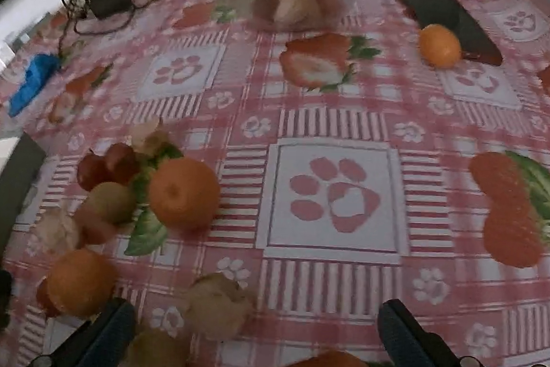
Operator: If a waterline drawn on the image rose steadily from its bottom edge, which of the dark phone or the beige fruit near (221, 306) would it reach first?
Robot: the beige fruit
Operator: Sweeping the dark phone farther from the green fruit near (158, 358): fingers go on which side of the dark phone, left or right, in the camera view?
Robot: left
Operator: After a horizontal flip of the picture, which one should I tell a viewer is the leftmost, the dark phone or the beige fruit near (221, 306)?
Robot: the dark phone
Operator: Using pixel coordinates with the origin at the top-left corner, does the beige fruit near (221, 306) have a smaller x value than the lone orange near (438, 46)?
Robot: yes
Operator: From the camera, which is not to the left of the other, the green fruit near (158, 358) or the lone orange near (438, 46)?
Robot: the lone orange
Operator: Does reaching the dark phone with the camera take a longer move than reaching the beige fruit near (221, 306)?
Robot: yes
